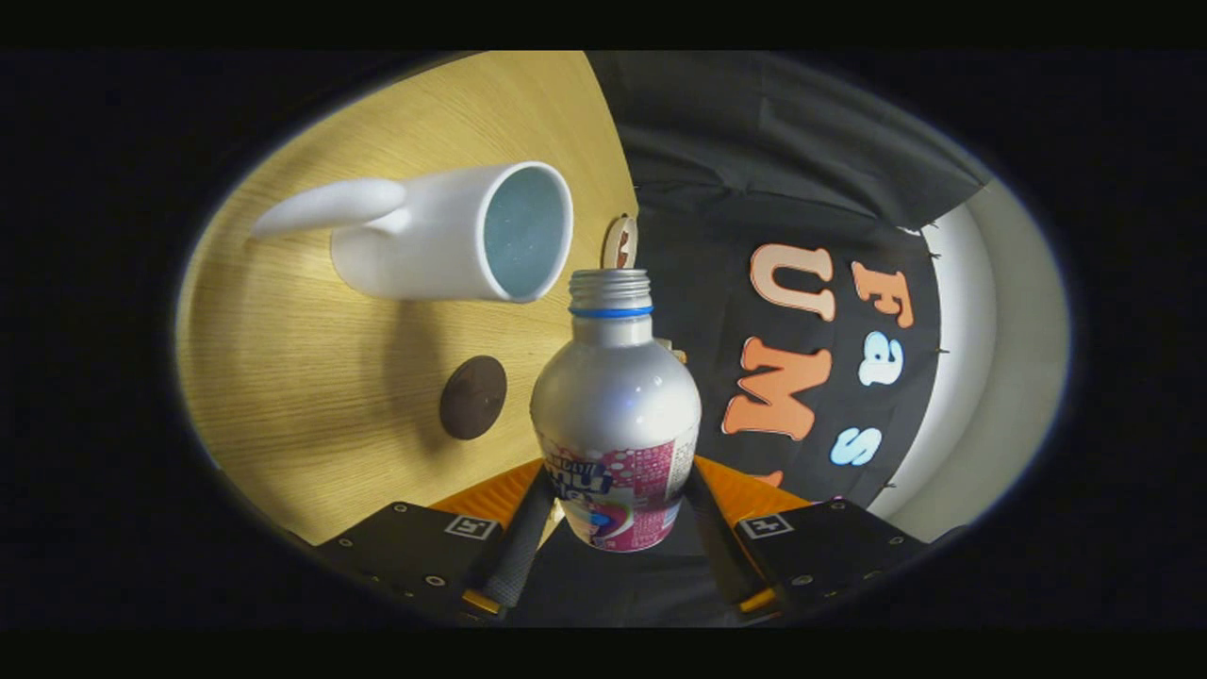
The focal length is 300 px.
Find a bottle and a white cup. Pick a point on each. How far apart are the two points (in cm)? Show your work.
Bottle: at (614, 411), depth ≈ 9.5 cm
White cup: at (458, 234), depth ≈ 8.3 cm
Offset in the image plane ≈ 8.3 cm
Depth offset = 9.5 - 8.3 = 1.2 cm
Total distance = sqrt(offset in the image plane^2 + depth offset^2) = sqrt(8.3^2 + 1.2^2) = 8.4 cm
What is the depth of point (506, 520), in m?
0.083
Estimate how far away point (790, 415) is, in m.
0.744
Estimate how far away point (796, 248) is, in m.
0.726
